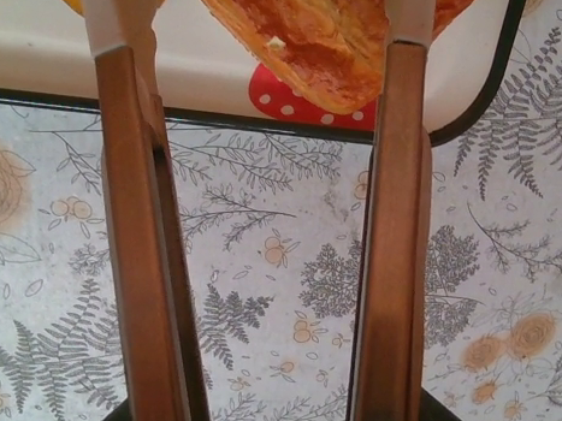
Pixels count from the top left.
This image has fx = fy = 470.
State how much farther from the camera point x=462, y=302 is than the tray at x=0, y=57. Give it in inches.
~4.5 inches.

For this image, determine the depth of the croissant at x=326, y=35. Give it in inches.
~8.1 inches.

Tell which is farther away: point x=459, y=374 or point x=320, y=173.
Point x=459, y=374.

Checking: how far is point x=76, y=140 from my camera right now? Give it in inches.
~8.6 inches.

